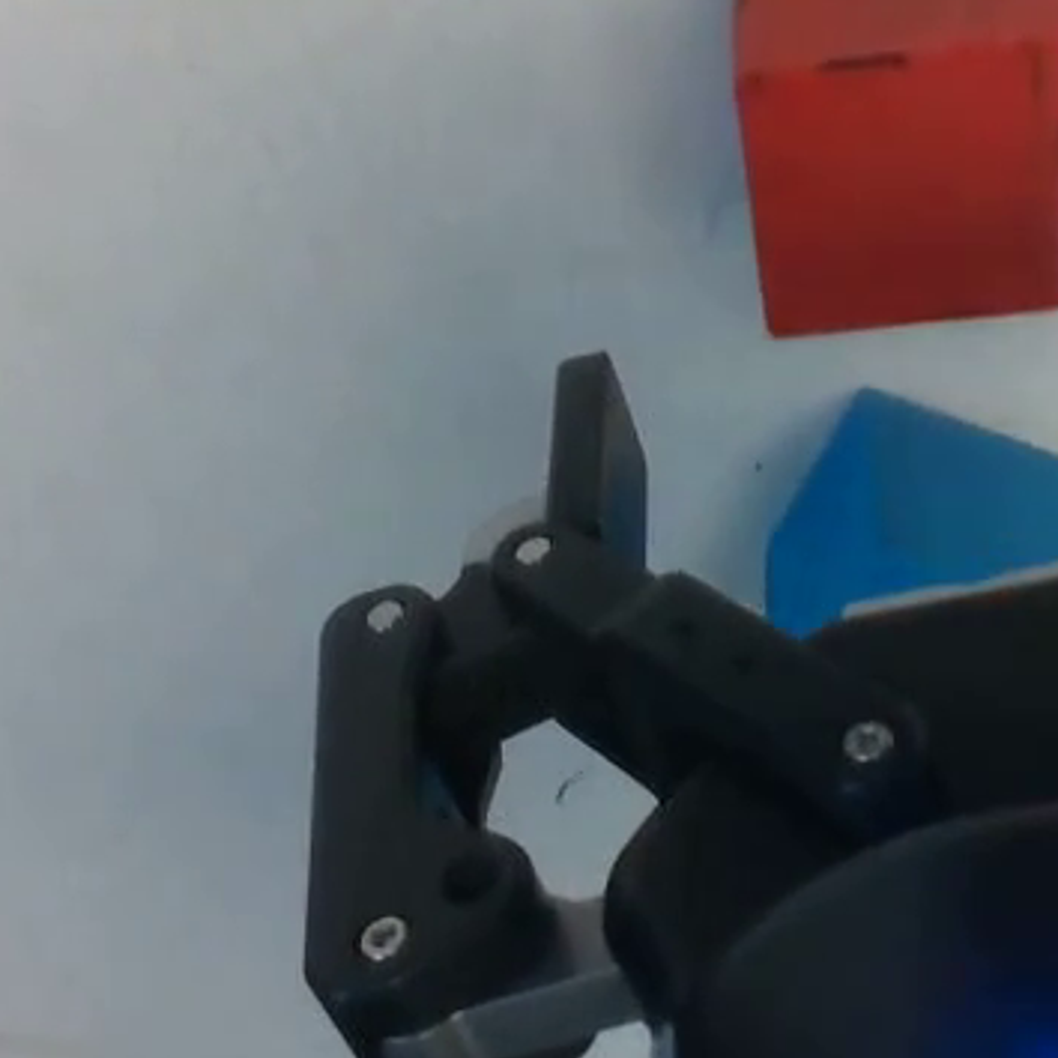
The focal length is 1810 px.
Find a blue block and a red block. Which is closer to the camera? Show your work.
Blue block: at (930, 512), depth: about 34.2 cm
Red block: at (904, 100), depth: about 26.1 cm
Comparison: 26.1 < 34.2
Answer: red block
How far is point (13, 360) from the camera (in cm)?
36.6
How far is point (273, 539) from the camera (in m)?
0.399
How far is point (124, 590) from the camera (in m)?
0.412
